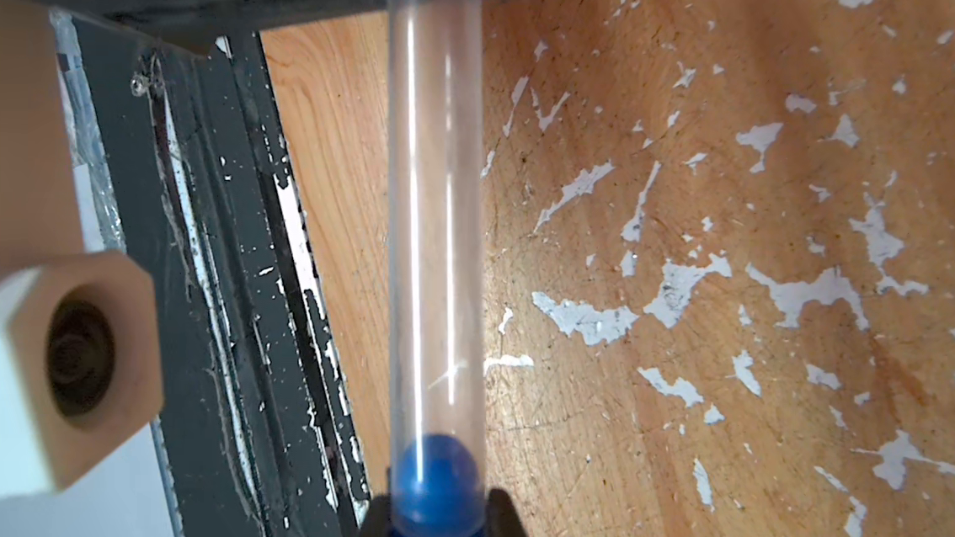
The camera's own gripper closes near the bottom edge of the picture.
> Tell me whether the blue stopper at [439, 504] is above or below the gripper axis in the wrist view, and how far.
13 mm up
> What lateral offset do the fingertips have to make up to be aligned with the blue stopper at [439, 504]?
1 mm to the left
